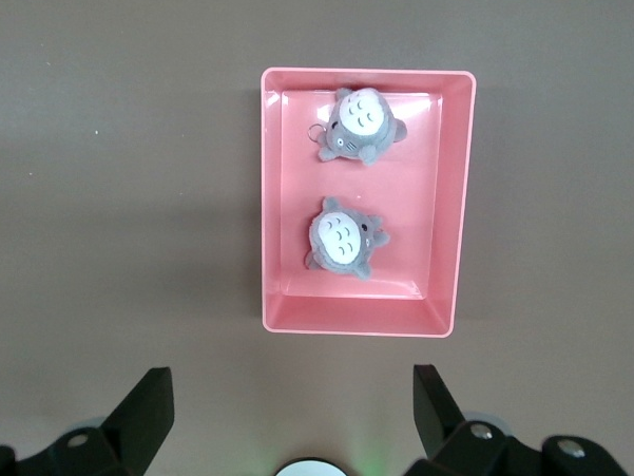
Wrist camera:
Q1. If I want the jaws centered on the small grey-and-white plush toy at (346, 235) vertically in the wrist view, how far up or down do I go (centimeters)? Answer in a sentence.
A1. In the eye-in-hand camera, the up/down gap between the gripper's aim and the small grey-and-white plush toy at (346, 235) is 0.3 cm up.

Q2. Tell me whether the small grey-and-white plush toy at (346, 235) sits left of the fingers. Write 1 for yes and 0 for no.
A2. 0

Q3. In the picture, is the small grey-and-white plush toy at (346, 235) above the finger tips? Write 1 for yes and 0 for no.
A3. 1.

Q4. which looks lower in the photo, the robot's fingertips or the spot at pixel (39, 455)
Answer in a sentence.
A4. In the photo, the spot at pixel (39, 455) appears lower than the robot's fingertips.

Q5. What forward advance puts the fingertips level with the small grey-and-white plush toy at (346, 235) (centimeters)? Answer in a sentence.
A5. Only counting the approach direction, the small grey-and-white plush toy at (346, 235) is forward of the fingertip plane by 36.3 cm.

